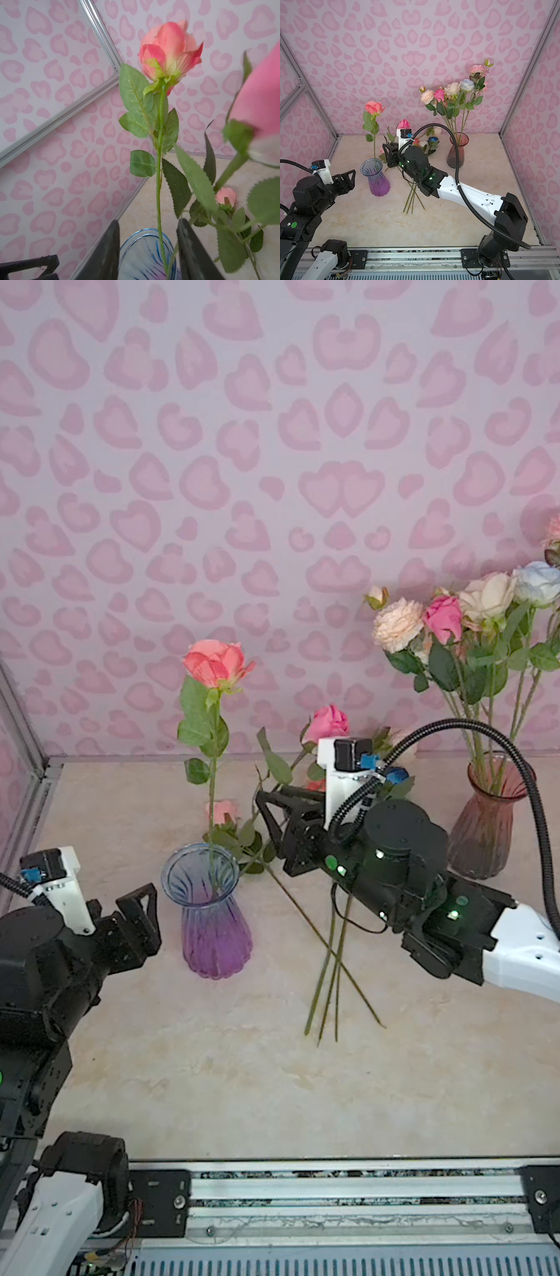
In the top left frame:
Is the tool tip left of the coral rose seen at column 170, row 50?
yes
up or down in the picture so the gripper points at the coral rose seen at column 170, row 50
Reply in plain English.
Up, as the camera sees it.
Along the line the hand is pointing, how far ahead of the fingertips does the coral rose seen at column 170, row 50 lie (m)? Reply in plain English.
Roughly 0.140 m ahead of the tips.
